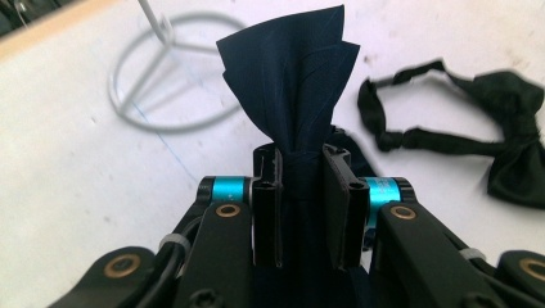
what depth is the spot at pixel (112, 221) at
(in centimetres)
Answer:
Around 17.9 centimetres
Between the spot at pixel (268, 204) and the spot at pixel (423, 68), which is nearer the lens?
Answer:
The spot at pixel (268, 204)
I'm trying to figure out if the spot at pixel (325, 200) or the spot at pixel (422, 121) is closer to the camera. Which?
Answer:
The spot at pixel (325, 200)
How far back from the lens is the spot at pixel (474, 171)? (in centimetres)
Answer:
Around 18.0 centimetres
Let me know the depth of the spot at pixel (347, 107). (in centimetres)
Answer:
Around 21.0 centimetres
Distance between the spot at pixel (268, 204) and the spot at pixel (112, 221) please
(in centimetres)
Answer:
Around 14.6 centimetres
